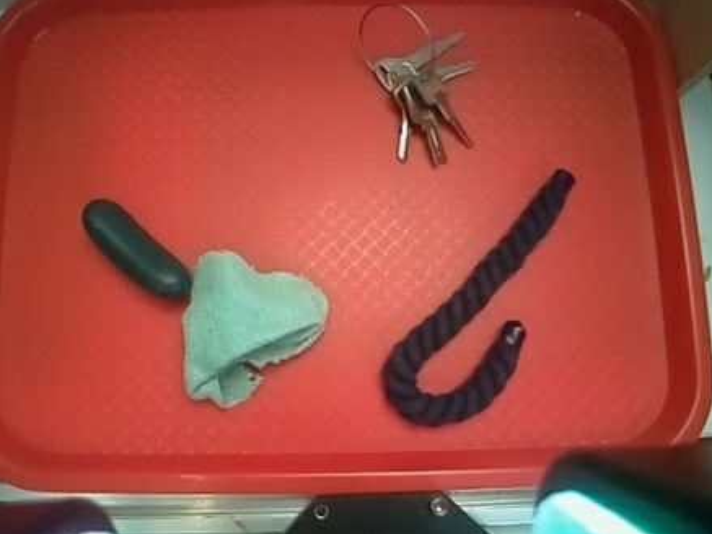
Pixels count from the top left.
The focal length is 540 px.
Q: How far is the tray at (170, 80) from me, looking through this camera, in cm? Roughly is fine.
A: Estimated at 31 cm.
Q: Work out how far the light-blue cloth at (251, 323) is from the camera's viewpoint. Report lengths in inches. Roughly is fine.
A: 10 in.
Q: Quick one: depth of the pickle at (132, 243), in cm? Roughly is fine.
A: It's about 27 cm away.
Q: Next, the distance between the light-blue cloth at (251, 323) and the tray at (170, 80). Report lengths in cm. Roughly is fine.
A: Best guess: 15 cm.
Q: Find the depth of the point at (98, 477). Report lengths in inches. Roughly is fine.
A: Close to 10 in.
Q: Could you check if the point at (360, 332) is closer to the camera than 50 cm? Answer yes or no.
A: yes
